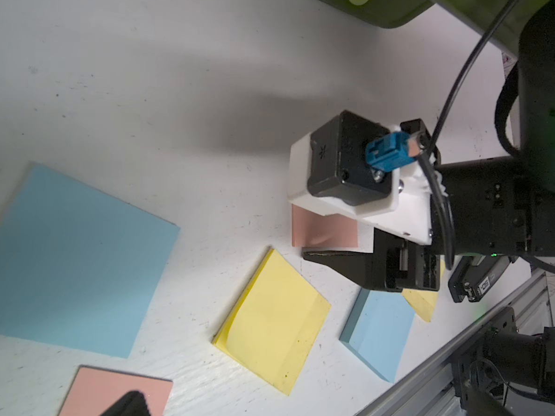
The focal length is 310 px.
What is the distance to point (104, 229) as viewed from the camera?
0.190 metres

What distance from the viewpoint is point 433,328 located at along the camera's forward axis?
357mm

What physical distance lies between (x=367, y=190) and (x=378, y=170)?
0.010 meters

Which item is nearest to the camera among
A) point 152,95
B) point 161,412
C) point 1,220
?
point 1,220

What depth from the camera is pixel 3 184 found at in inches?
6.77

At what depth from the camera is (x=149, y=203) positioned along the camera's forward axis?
0.674ft

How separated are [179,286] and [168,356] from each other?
4.0cm

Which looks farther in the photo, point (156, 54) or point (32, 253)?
point (156, 54)

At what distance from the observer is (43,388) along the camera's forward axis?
0.168m

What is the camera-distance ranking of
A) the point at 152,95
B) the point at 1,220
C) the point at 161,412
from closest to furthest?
the point at 1,220, the point at 161,412, the point at 152,95

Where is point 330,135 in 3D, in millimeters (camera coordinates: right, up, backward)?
(25, 31, -144)

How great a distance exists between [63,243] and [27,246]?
14 mm

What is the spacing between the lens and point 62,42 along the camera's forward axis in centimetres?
19.3

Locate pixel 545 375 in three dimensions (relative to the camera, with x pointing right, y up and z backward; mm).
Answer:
(331, -193, -338)

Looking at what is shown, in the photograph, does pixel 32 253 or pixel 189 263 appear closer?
pixel 32 253

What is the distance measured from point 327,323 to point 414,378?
0.491ft

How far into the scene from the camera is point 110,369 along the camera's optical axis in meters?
0.183

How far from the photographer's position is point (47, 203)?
17.8cm

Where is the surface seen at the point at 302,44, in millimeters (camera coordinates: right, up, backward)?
(24, 137, -290)

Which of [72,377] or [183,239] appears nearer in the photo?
[72,377]

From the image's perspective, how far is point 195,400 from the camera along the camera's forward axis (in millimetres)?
204

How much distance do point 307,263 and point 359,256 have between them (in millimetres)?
59

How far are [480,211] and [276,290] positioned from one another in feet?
0.487
